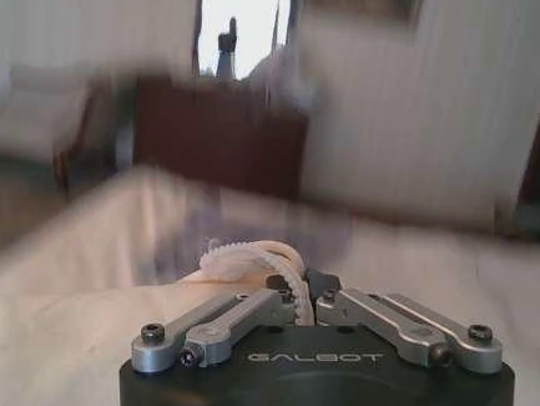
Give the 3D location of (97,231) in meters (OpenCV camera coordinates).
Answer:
(-0.475, 0.078, 1.360)

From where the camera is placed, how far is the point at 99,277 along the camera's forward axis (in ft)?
3.729

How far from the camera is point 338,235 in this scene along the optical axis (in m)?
1.581

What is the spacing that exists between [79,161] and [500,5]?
3.092 meters

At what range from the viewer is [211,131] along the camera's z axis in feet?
10.437

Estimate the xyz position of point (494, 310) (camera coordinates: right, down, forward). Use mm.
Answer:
(533, 254, 1170)

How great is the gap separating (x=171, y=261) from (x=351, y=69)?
102.05 inches

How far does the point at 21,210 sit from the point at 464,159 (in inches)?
115.58

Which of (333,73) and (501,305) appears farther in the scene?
(333,73)

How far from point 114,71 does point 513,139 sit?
2716 millimetres

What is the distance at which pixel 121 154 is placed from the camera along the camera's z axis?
3813 mm

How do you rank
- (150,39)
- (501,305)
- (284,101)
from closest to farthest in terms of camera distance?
1. (501,305)
2. (284,101)
3. (150,39)

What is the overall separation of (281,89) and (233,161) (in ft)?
1.866

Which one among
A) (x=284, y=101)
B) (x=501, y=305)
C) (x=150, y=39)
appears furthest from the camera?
(x=150, y=39)

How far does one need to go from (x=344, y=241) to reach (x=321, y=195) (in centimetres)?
215.5

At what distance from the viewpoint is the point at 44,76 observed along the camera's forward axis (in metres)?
3.739

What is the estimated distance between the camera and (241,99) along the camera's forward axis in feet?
10.119

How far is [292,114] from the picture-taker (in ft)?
10.044

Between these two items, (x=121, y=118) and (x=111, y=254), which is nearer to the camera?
(x=111, y=254)

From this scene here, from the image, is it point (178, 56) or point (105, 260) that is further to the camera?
point (178, 56)

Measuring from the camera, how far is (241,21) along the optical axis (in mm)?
3373

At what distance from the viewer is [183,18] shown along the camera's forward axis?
11.316 ft

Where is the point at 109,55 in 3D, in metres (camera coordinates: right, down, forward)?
(-1.210, -1.108, 3.613)
